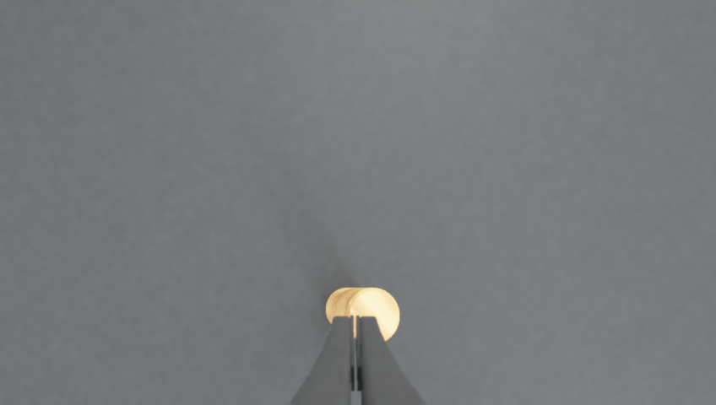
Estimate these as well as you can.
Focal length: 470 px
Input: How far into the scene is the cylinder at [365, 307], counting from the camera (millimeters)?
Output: 175 millimetres
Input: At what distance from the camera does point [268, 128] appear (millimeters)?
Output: 243 millimetres
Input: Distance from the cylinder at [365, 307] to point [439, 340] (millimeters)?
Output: 83 millimetres
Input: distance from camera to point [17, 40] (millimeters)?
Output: 227 millimetres
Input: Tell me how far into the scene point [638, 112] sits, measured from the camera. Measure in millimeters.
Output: 289 millimetres
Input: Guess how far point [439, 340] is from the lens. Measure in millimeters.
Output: 241 millimetres
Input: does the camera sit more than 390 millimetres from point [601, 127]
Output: no
